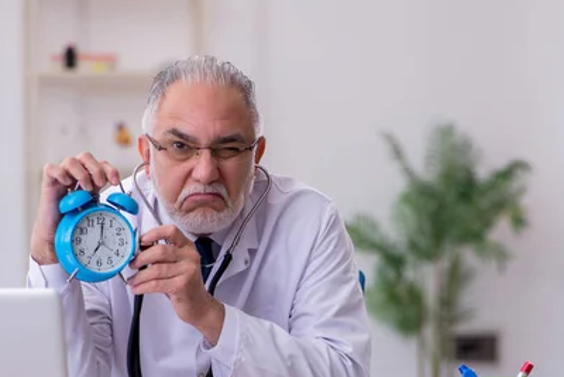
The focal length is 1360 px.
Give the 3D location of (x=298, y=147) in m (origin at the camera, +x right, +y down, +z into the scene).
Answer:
(0.08, -0.20, 6.58)

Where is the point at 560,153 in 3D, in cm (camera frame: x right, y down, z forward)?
(140, -18, 685)

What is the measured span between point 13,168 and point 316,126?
4.78ft

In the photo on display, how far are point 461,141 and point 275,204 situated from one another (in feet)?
12.4

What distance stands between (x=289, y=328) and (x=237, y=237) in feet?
0.67

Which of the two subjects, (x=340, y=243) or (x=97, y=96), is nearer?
(x=340, y=243)

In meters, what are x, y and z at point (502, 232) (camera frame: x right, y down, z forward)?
(1.11, 0.22, 6.83)

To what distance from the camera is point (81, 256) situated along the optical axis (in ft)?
7.41

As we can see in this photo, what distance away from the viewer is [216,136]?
2578 mm

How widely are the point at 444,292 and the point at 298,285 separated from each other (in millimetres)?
3911

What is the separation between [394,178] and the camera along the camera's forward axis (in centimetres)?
668

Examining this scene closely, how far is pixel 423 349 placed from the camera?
6.53 m

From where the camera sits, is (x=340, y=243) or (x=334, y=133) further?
(x=334, y=133)

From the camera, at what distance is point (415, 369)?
264 inches

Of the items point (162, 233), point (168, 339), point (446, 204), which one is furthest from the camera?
point (446, 204)

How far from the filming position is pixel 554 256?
6.84 meters

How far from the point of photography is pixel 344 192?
6.63 meters

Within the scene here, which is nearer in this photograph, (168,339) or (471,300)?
(168,339)

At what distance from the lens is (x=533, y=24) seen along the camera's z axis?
681cm

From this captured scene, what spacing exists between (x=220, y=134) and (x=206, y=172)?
0.09 metres

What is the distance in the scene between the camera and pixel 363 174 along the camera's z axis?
6648 millimetres

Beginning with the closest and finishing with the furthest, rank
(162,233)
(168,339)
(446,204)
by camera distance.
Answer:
(162,233) → (168,339) → (446,204)

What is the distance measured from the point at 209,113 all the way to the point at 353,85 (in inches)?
161
